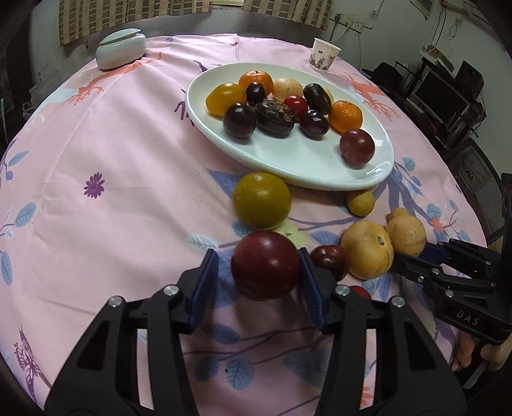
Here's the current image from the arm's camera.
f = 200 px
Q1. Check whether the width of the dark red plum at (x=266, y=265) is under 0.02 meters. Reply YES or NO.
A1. NO

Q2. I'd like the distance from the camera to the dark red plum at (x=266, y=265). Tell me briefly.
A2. In camera coordinates, the dark red plum at (x=266, y=265) has a depth of 96 millimeters.

